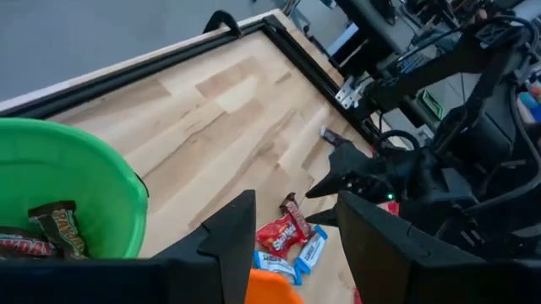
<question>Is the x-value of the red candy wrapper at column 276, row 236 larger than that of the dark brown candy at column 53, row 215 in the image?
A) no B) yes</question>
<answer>B</answer>
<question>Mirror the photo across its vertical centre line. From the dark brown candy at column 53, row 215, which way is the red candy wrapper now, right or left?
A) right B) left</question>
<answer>B</answer>
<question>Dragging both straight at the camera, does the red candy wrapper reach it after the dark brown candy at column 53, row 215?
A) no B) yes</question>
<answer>B</answer>
